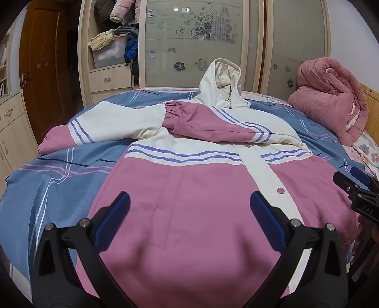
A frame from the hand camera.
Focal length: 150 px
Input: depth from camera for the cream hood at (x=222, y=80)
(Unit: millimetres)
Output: 636 mm.
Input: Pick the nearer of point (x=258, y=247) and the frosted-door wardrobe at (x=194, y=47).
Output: Point (x=258, y=247).
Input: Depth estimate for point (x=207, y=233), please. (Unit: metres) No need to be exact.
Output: 0.15 m.
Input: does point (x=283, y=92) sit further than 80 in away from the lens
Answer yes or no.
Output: No.
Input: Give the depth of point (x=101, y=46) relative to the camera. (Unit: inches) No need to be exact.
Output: 32 in.
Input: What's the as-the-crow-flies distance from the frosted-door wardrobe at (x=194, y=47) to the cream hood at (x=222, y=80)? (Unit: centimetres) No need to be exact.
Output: 50 cm.
